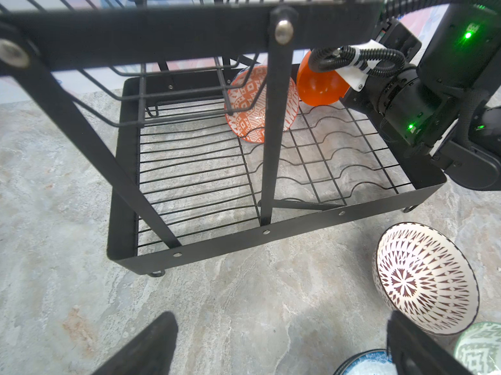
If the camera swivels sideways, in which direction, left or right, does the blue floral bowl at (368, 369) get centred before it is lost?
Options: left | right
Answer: right
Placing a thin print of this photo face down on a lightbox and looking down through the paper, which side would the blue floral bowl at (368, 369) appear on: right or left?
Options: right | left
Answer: left
